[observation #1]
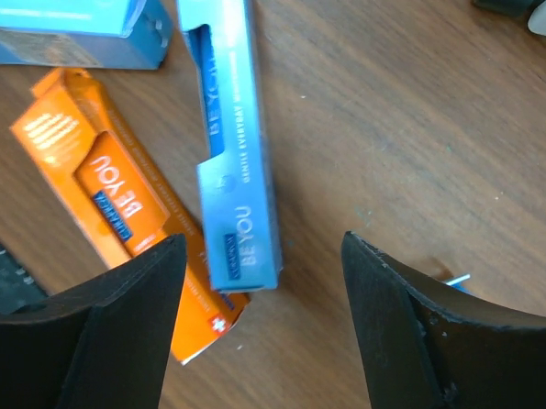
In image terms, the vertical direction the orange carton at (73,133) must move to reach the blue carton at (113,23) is up.
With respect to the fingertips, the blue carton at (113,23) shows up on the left side of the frame.
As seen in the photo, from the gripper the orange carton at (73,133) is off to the left.
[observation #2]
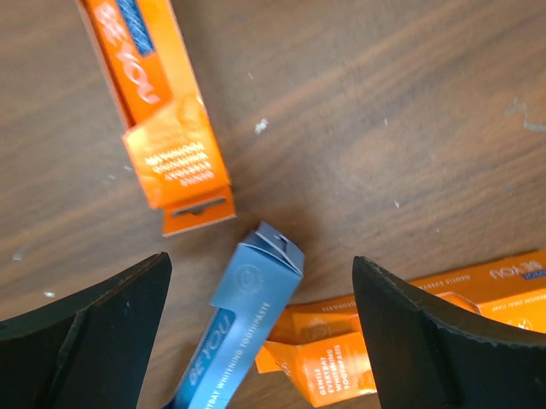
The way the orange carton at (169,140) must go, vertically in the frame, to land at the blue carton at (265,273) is down.
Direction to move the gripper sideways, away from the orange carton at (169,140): right.
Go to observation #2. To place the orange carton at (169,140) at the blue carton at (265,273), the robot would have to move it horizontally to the right in the image.
